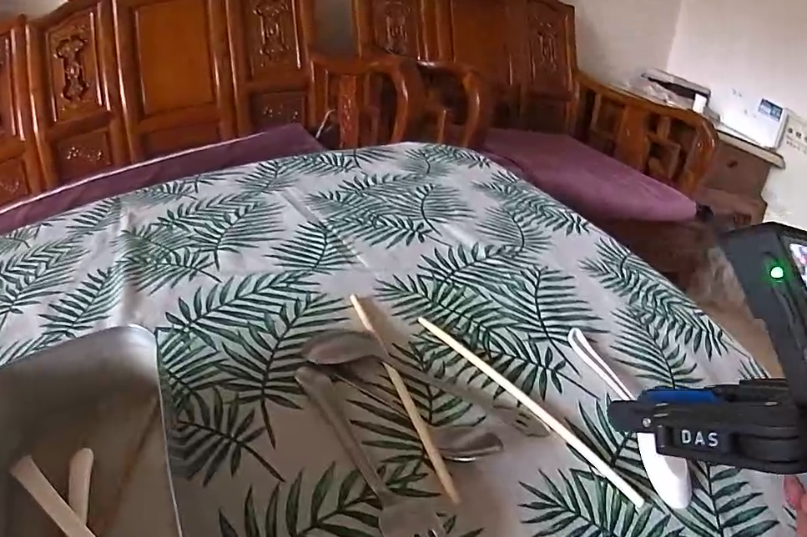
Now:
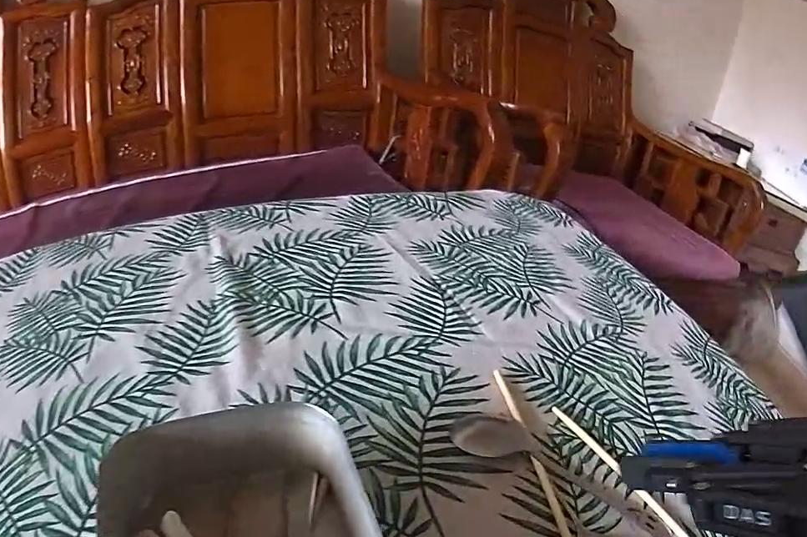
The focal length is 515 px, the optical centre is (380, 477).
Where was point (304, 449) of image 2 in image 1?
[138, 371]
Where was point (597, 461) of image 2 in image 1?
[463, 364]
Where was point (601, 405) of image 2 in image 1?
[479, 314]
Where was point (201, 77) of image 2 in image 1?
[138, 76]
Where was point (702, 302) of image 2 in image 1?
[658, 244]
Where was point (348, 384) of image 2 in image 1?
[211, 319]
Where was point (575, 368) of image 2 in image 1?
[456, 283]
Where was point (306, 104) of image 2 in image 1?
[242, 90]
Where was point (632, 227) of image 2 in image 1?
[574, 174]
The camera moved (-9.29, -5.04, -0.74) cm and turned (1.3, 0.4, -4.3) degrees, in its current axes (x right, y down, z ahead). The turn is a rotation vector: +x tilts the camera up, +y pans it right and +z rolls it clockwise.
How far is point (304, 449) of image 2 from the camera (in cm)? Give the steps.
Same point in image 1: (138, 371)
Lens distortion: too large to triangulate
Depth by eye ≈ 27.9 cm
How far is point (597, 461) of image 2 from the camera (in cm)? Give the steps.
Same point in image 1: (463, 364)
Lens distortion: too large to triangulate
Depth by eye ≈ 33.3 cm
